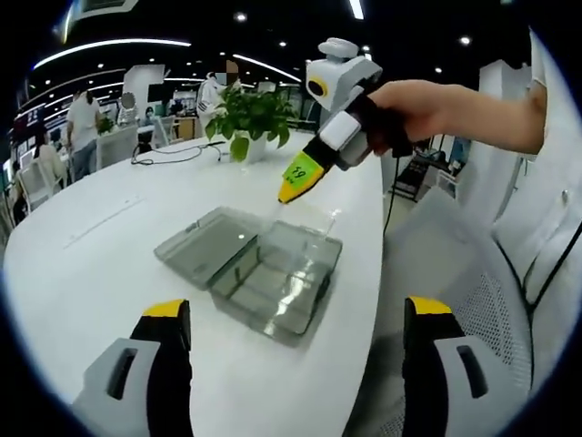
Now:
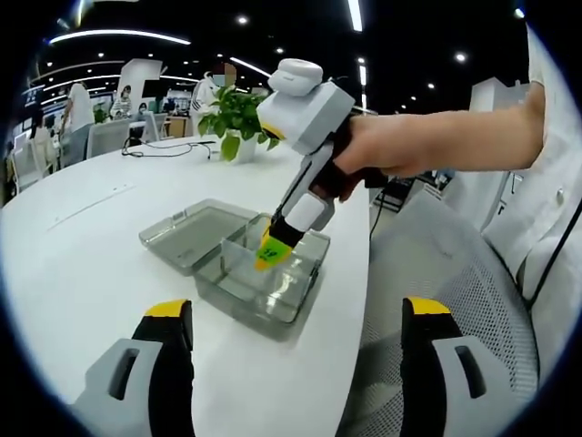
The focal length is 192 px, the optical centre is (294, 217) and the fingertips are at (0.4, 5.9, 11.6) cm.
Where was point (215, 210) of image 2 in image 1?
[227, 219]
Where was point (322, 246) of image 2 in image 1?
[334, 251]
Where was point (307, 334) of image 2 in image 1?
[318, 342]
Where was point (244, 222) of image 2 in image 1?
[256, 231]
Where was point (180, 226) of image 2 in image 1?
[194, 238]
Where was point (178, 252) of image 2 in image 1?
[194, 266]
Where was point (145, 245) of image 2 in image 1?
[160, 260]
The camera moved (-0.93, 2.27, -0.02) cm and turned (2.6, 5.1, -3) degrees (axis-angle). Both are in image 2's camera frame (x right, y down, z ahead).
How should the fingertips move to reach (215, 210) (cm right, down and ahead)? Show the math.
Same point in image 1: (227, 219)
Lens distortion: small
With the camera's turn undone = (227, 219) rotated by (-2.6, -5.1, 3) degrees = (207, 224)
Parallax in y = 224 − 210 = 14 px
Pixels from centre = 224 − 217 = 7 px
Depth = (focal length × move down − pixels from centre × move ahead) ÷ parallax = (192 × 2.27 − 7 × (-0.02)) ÷ 14 = (435.84 − (-0.14)) ÷ 14 = 435.98 ÷ 14 = 31.1 cm
Right of the camera ≈ -13.8 cm
Down from the camera ≈ -1.2 cm
Offset = (right, down, depth) − fingertips = (-13.8, -1.2, 31.1) − (0.4, 5.9, 11.6) = (-14.2, -7.1, 19.5) cm
Between the fingers? no
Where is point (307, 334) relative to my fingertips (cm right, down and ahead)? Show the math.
Same point in image 1: (318, 342)
Lens distortion: too large to triangulate
Depth ≈ 18.3 cm
Right of the camera ≈ 1.4 cm
Down from the camera ≈ 12.9 cm
Offset = (right, down, depth) − fingertips = (1.4, 12.9, 18.3) − (0.4, 5.9, 11.6) = (1.0, 7.0, 6.7) cm
Between the fingers? no
